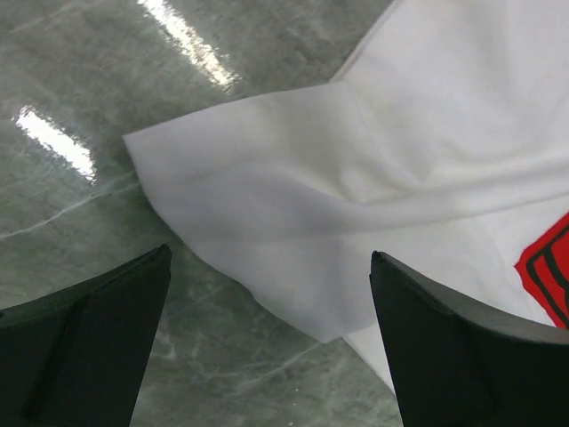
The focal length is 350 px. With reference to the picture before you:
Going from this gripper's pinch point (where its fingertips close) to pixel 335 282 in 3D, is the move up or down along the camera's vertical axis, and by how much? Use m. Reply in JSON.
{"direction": "down", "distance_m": 0.020}

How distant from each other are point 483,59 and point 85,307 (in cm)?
20.9

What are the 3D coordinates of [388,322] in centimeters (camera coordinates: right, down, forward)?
(3.7, 3.8, 12.3)

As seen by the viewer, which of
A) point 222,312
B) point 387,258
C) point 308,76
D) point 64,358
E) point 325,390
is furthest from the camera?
point 325,390

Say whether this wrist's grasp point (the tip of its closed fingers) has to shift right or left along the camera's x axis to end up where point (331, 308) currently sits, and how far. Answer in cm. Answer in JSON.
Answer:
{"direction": "right", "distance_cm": 3.3}

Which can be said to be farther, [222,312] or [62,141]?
[222,312]

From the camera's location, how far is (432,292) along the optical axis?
96 millimetres

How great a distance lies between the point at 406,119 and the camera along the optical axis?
0.179 metres

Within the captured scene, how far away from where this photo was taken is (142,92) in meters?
0.143

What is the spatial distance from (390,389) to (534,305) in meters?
0.119

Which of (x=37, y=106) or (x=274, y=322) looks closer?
(x=37, y=106)

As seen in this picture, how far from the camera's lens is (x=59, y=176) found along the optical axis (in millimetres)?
143

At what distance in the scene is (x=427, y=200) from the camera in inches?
7.76

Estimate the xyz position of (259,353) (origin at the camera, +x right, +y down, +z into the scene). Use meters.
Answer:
(-0.014, 0.078, 0.197)

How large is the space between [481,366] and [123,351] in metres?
0.098

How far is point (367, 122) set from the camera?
0.570 ft

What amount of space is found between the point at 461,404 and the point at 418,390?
25mm

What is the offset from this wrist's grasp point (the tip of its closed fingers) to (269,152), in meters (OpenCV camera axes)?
(0.000, -0.047, 0.015)

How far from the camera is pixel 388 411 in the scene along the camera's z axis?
9.44 inches

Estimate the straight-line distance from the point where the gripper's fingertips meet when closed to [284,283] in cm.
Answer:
4.2

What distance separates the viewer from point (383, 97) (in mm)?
172

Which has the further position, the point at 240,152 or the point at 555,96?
the point at 555,96

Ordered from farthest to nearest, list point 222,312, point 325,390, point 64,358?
point 325,390 → point 222,312 → point 64,358

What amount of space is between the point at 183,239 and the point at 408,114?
12.9 centimetres

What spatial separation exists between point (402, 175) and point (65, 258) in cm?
17.0

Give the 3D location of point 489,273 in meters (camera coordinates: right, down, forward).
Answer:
(0.135, 0.038, 0.225)

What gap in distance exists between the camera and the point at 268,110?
159 millimetres
